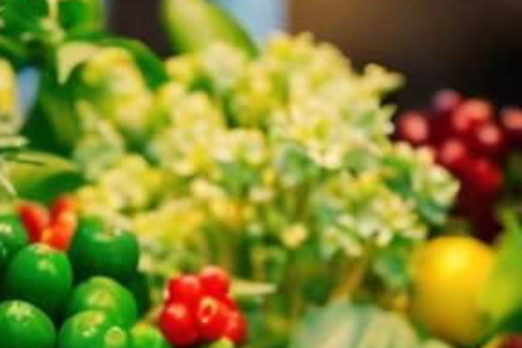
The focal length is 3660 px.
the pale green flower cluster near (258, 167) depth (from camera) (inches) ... 49.2
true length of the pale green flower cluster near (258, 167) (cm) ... 13.0
